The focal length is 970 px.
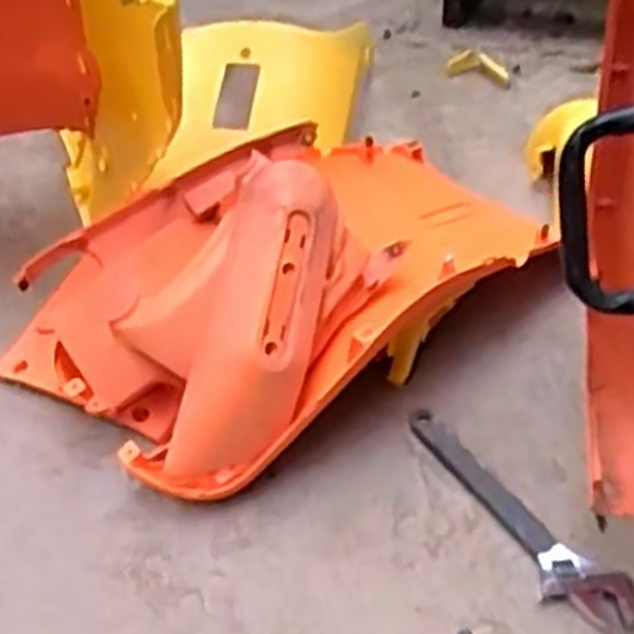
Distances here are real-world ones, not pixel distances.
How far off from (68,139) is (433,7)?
854 mm

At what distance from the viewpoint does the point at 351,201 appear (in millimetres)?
1219

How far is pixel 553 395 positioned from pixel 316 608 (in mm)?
395

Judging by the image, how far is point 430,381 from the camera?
3.623 ft

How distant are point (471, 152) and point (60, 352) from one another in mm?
735

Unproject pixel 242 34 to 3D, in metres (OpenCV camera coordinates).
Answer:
(-0.102, -0.386, 1.317)

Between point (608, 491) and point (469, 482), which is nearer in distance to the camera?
point (608, 491)

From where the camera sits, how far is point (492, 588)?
884mm

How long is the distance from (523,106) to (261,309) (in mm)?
824

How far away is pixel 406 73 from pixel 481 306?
0.676 m

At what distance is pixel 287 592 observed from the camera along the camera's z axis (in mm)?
875

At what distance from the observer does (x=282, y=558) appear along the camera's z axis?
0.904 meters

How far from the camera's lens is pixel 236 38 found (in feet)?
4.295

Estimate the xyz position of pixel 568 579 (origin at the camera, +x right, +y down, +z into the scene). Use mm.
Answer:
(218, 229, 876)

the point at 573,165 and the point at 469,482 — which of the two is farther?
the point at 469,482

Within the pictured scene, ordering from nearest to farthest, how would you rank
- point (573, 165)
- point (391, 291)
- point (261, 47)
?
point (573, 165), point (391, 291), point (261, 47)

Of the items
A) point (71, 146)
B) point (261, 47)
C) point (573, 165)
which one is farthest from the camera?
point (71, 146)

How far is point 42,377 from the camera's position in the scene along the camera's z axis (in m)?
1.080

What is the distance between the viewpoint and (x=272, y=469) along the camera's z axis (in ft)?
3.253

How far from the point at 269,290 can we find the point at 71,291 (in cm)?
24.6

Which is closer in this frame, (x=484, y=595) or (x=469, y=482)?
(x=484, y=595)

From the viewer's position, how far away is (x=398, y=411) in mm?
1052

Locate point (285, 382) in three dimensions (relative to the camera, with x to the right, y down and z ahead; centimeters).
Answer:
(-3.0, 6.2, 92.2)
